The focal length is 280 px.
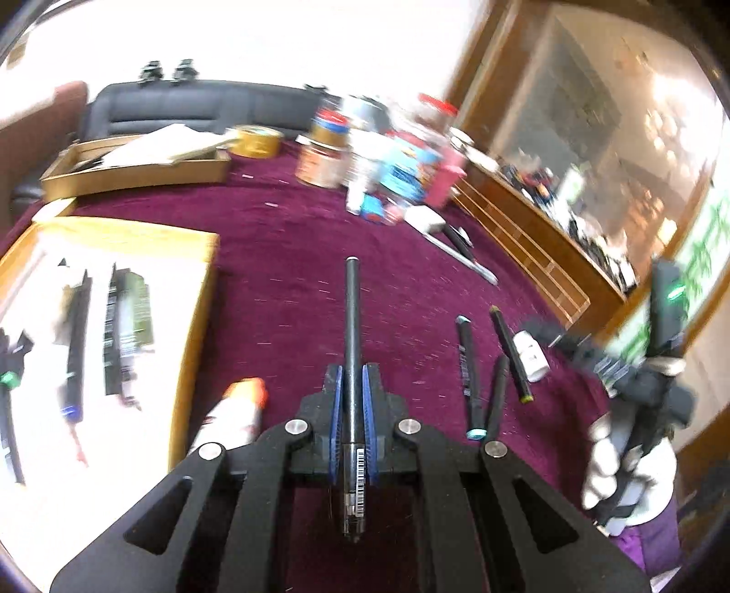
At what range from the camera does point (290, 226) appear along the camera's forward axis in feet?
1.140

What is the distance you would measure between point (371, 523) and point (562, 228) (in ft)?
3.599

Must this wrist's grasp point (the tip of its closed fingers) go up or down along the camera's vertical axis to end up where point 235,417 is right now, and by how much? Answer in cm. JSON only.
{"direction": "down", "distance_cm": 3.3}

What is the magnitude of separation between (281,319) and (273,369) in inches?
2.00

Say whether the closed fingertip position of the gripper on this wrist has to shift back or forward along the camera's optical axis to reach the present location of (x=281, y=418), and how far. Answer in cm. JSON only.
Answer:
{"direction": "forward", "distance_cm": 4.4}

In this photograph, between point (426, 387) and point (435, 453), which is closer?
point (435, 453)

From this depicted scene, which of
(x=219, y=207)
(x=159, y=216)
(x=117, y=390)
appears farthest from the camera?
(x=219, y=207)

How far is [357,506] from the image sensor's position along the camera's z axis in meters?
0.080

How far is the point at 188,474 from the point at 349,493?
56mm

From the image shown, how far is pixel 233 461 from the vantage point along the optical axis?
0.064 m

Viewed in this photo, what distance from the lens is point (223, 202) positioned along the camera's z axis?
13.38 inches

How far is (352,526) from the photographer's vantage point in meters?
0.076

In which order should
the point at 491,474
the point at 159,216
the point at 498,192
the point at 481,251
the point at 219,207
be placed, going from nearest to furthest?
the point at 491,474 → the point at 159,216 → the point at 219,207 → the point at 481,251 → the point at 498,192

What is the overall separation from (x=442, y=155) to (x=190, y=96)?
130.3 cm

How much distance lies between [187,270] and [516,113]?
177.5cm

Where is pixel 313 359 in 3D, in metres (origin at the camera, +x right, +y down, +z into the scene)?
(-0.030, 0.047, 0.220)

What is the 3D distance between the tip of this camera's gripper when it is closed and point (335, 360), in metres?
0.097

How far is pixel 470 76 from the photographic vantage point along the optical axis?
1.179m

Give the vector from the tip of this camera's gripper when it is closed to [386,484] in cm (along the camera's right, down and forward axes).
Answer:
(1.0, 1.6, -6.6)

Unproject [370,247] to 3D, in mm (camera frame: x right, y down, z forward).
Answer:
(25, -71, 374)

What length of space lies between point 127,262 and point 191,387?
0.477 ft

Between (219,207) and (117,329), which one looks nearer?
(117,329)

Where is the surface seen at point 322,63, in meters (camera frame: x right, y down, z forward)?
(-0.169, -1.379, 1.202)

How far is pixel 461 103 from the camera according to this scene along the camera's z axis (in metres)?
1.304

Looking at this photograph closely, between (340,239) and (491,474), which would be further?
(340,239)

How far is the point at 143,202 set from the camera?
0.927ft

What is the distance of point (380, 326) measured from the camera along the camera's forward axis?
27.3cm
